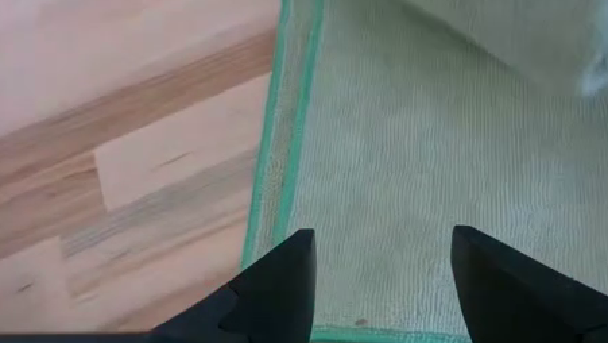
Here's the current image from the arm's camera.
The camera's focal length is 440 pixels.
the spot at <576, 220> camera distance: 20.4 cm.
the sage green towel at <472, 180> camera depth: 22.1 cm.
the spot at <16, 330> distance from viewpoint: 24.2 cm.
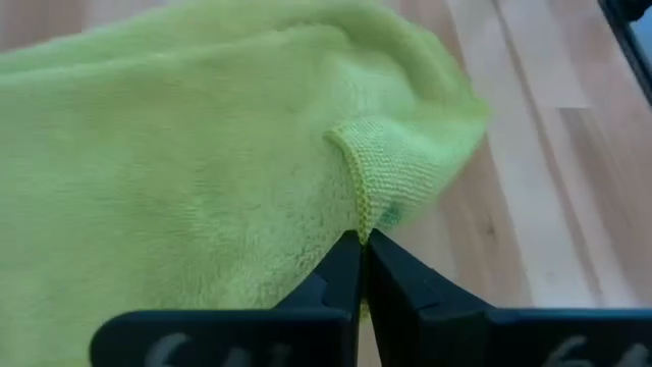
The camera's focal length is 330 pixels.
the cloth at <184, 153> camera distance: 14.9 cm.
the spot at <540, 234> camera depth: 17.5 cm.
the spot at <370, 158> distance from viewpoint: 11.3 cm.
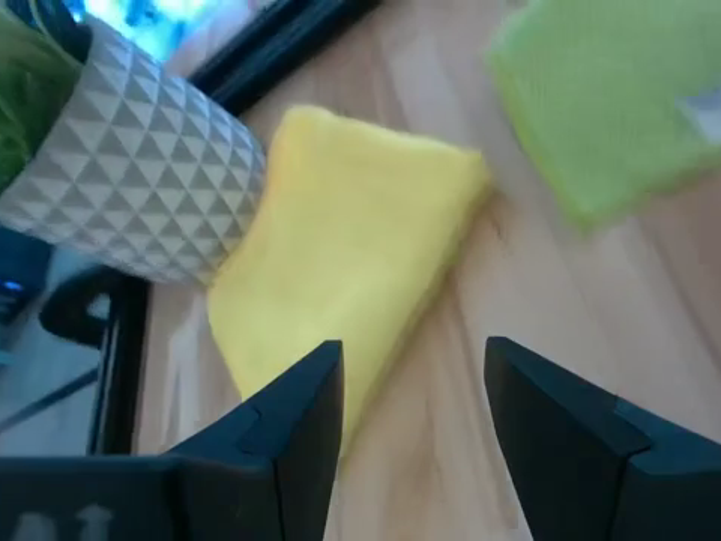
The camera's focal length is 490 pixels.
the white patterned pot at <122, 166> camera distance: 26.2 cm.
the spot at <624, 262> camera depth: 17.5 cm.
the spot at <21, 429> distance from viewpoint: 241.8 cm.
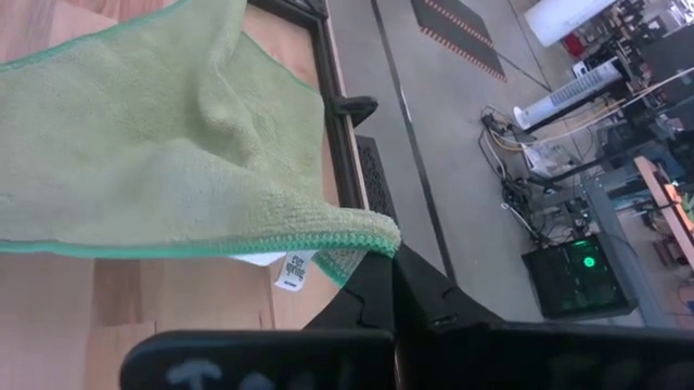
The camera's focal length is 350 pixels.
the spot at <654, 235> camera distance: 236.2 cm.
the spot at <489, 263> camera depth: 216.9 cm.
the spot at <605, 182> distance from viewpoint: 256.0 cm.
